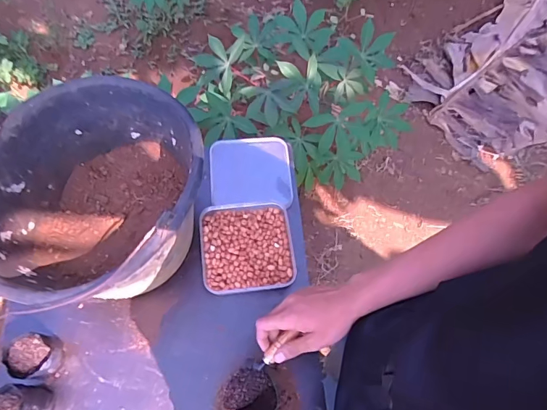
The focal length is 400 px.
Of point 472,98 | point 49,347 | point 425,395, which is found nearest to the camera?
point 425,395

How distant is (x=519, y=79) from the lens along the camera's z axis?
196.7 cm

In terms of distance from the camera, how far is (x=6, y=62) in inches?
54.91

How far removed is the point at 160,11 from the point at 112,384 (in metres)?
1.51

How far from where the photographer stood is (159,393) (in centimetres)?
60.7

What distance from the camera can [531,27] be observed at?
83.91 inches

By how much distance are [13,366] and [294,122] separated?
2.928 feet

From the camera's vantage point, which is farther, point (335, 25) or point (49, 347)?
point (335, 25)

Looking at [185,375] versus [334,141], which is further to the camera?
[334,141]

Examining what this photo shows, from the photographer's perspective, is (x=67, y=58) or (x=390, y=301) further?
(x=67, y=58)

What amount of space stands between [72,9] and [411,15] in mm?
1611

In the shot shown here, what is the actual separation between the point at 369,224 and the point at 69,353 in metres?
1.19

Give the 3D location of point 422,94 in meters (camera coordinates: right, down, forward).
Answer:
(0.684, -0.509, 1.899)

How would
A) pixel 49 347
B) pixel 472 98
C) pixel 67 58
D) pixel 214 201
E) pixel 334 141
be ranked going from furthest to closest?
pixel 472 98
pixel 67 58
pixel 334 141
pixel 214 201
pixel 49 347

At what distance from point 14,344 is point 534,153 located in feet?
6.57

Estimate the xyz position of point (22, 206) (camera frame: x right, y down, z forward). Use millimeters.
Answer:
(-380, 3, 592)

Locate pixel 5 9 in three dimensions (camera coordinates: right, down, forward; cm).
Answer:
(-111.6, -81.5, 162.8)

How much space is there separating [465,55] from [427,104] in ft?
1.34

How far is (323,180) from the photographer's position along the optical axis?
4.666 ft

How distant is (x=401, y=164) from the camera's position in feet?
5.71

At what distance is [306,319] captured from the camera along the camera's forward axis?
51.4 cm

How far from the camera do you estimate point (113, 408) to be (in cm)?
59.4

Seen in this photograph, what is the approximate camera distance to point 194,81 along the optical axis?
5.602 feet
